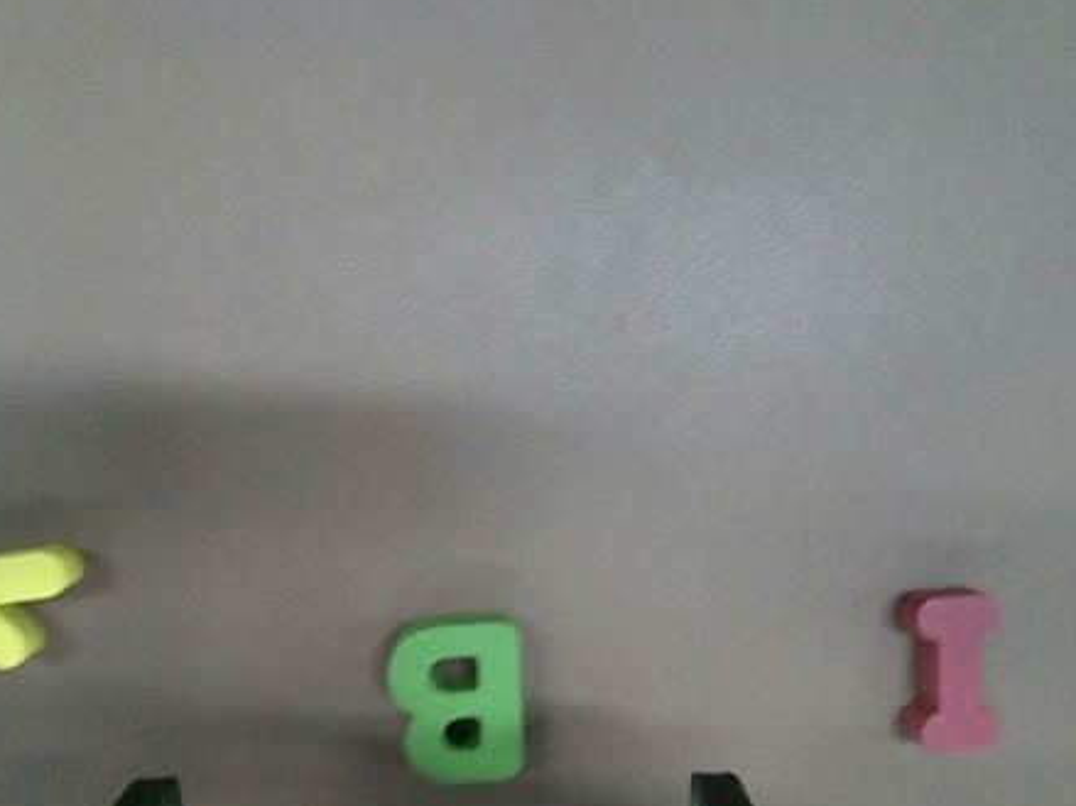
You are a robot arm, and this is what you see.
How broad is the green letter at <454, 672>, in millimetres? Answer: 23 millimetres.
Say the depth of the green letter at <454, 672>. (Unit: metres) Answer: 0.184 metres.
